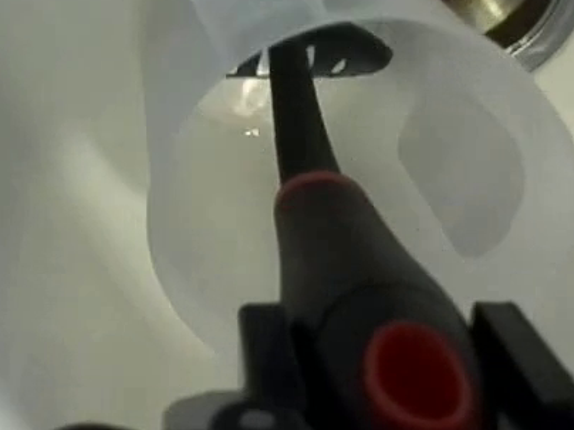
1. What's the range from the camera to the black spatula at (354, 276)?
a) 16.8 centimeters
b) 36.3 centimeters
a
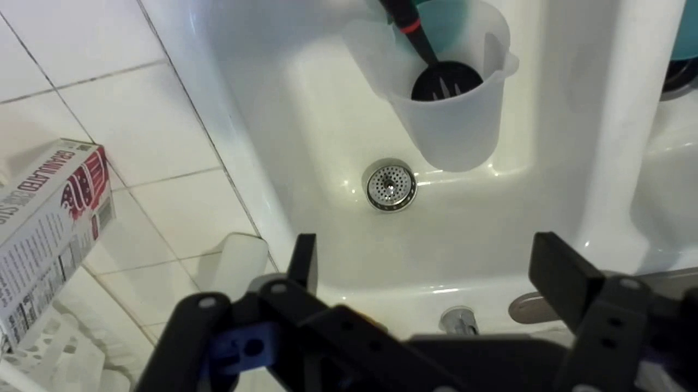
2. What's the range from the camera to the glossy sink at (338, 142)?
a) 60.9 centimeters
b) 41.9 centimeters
a
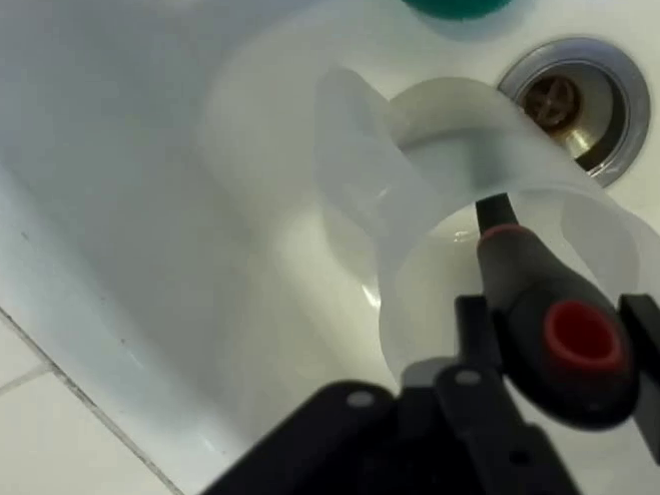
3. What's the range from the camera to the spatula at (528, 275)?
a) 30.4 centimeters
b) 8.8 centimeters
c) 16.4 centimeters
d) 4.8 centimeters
c
